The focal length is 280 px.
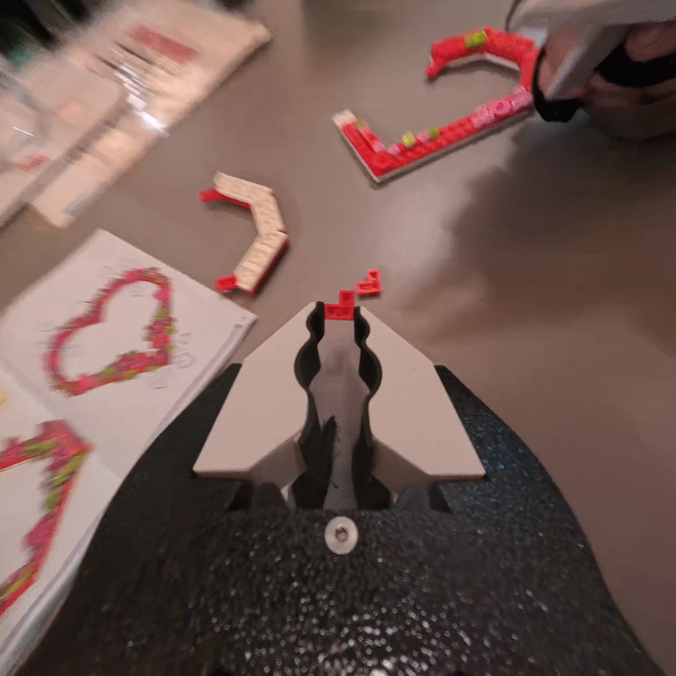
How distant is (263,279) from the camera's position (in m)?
0.198

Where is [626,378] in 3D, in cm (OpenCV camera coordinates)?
(15.3, 2.1, 15.0)

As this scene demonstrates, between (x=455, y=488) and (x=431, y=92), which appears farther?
(x=431, y=92)

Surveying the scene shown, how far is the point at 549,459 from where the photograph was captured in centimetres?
14.3

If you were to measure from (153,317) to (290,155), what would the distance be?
16.8 centimetres

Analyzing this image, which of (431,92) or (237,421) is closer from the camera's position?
(237,421)

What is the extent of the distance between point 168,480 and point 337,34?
15.64 inches

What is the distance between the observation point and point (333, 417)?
16.5 centimetres

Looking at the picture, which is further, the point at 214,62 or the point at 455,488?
the point at 214,62

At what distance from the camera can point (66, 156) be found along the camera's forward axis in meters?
0.271

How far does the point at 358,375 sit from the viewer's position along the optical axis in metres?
0.171

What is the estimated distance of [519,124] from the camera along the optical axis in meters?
0.214

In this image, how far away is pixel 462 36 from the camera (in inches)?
9.13

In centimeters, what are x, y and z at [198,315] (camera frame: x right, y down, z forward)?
(-9.8, -1.6, 19.8)

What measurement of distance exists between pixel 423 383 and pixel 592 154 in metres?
0.233

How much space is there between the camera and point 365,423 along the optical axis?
0.246ft

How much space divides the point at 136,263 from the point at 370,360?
21.8 centimetres
